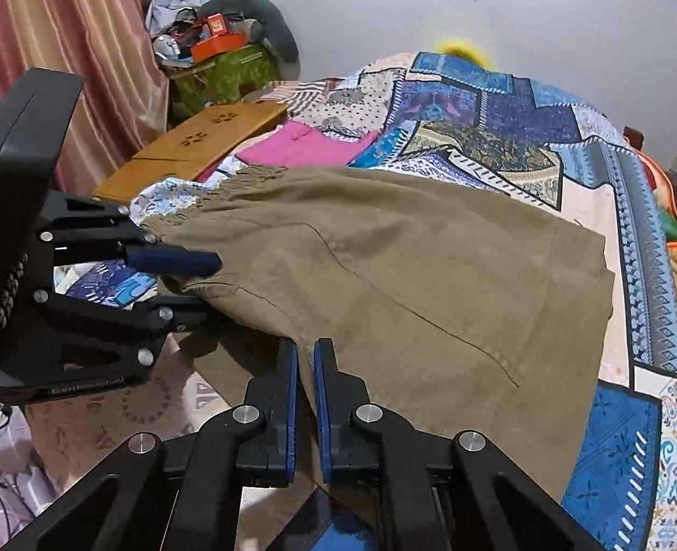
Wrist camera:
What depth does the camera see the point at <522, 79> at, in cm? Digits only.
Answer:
62.1
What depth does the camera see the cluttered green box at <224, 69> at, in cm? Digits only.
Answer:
127.5
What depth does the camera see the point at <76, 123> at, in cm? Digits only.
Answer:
106.8
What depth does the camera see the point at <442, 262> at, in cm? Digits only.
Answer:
21.9
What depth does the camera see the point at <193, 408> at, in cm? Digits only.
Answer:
14.0
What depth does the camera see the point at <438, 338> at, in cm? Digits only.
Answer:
17.2
